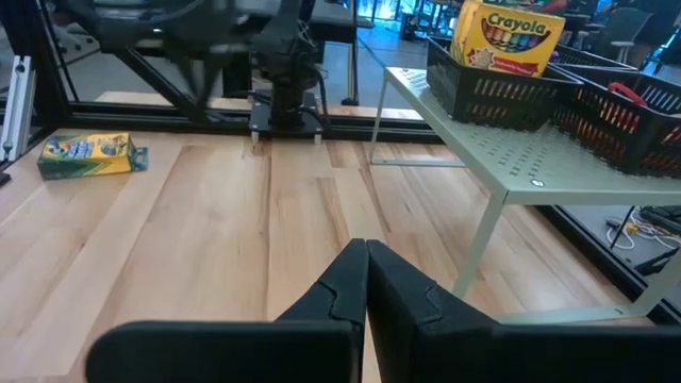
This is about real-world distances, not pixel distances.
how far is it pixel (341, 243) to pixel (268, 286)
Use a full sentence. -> The segment joining pixel (341, 243) and pixel (268, 286) has a length of 10.1 centimeters.
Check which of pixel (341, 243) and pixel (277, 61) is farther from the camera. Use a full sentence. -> Given pixel (341, 243) and pixel (277, 61), the farther one from the lens is pixel (277, 61).
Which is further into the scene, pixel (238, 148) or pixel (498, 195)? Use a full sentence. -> Of the two, pixel (238, 148) and pixel (498, 195), the farther is pixel (238, 148).
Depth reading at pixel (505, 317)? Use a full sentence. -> Pixel (505, 317) is at a depth of 33.4 centimeters.
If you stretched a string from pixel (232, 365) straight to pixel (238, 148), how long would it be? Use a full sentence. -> The estimated distance from pixel (238, 148) to pixel (232, 365) is 55.0 centimeters.
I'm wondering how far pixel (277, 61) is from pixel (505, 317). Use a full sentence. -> The distance from pixel (505, 317) to pixel (277, 61) is 45.3 centimeters.
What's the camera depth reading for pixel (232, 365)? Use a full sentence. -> The camera is separated from pixel (232, 365) by 3.4 centimeters.
